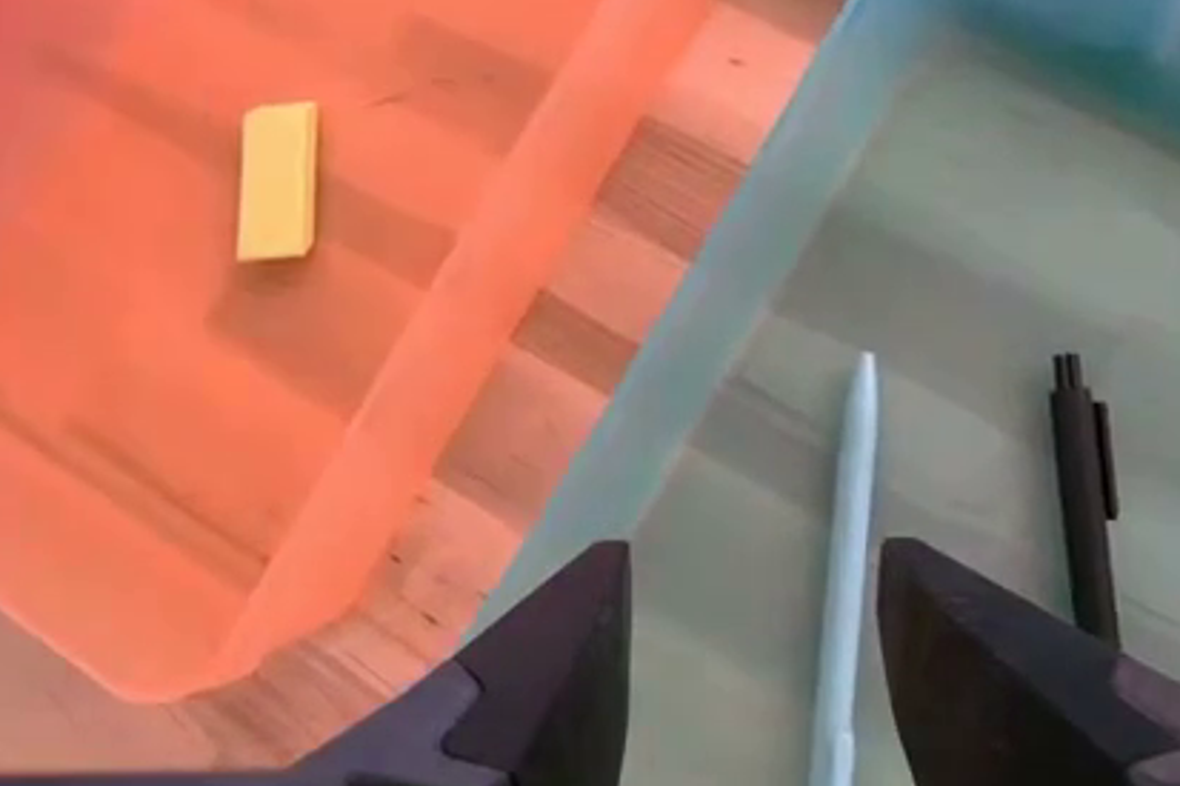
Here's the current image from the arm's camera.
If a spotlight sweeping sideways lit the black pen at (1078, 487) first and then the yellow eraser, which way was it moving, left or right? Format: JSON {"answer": "left"}
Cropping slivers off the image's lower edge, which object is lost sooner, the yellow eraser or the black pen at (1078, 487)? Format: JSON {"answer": "the black pen"}
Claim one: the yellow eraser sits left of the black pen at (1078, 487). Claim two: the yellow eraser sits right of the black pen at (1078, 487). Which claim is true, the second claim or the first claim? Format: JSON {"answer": "the first claim"}
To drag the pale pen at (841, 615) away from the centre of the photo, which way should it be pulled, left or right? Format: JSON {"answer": "right"}
